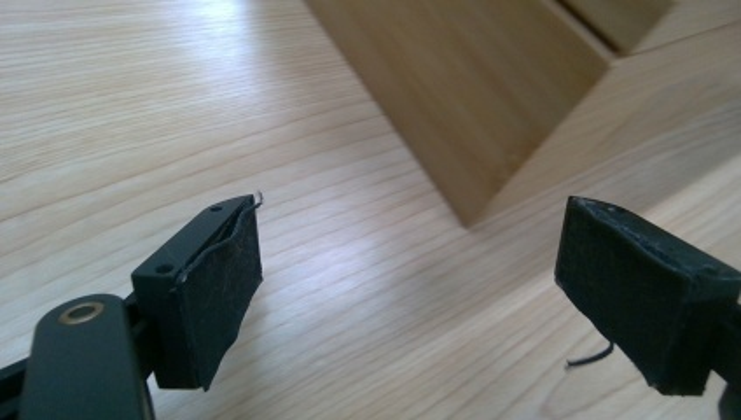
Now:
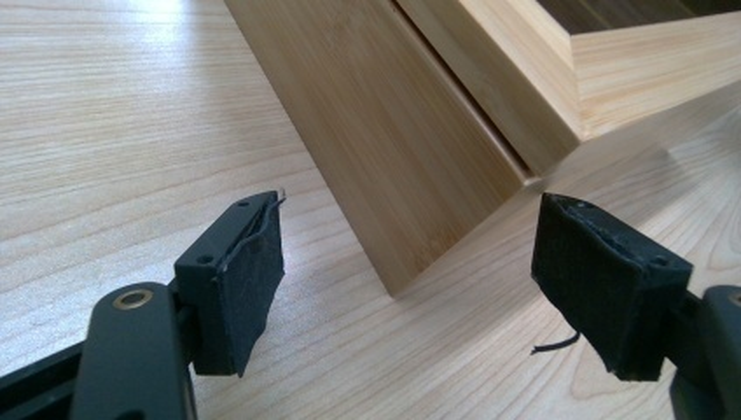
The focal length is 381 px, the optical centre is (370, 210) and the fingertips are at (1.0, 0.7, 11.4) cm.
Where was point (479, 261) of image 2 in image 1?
[550, 198]
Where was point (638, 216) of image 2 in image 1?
[709, 160]
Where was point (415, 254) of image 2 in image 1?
[490, 175]
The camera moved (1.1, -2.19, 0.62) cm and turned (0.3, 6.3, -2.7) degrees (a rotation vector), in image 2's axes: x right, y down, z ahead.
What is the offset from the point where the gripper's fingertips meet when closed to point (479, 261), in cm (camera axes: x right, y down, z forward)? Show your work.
Match in image 1: (550, 198)
Lens distortion: small
With the camera's turn undone = (550, 198) rotated by (-0.3, -6.3, 2.7) degrees = (501, 208)
Shift in y = 208 − 261 = -53 px
Pixels from centre = 208 − 210 = -2 px
Depth = (focal length × move down − pixels from centre × move ahead) / shift = (381 × (-2.19) − (-2) × 0.62) / (-53) = (-834.39 − (-1.24)) / (-53) = -833.15 / (-53) = 15.7 cm
Right of the camera = (x − centre x) × depth / focal length = (479 − 370) × 15.7 / 381 = 4.5 cm
Down from the camera = (y − centre y) × depth / focal length = (261 − 210) × 15.7 / 381 = 2.1 cm
From the fingertips = (right, down, depth) − fingertips = (4.5, 2.1, 15.7) − (1.0, 0.7, 11.4) = (3.5, 1.4, 4.3) cm
Between the fingers? no
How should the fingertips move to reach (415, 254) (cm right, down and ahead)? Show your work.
Match in image 1: (490, 175)
Lens distortion: small
With the camera's turn undone = (490, 175) rotated by (-0.3, -6.3, 2.7) degrees = (447, 183)
Shift in y = 183 − 254 = -71 px
Pixels from centre = 183 − 210 = -27 px
Depth = (focal length × move down − pixels from centre × move ahead) / shift = (381 × (-2.19) − (-27) × 0.62) / (-71) = (-834.39 − (-16.74)) / (-71) = -817.65 / (-71) = 11.5 cm
Right of the camera = (x − centre x) × depth / focal length = (415 − 370) × 11.5 / 381 = 1.4 cm
Down from the camera = (y − centre y) × depth / focal length = (254 − 210) × 11.5 / 381 = 1.3 cm
From the fingertips = (right, down, depth) − fingertips = (1.4, 1.3, 11.5) − (1.0, 0.7, 11.4) = (0.4, 0.6, 0.1) cm
Between the fingers? yes
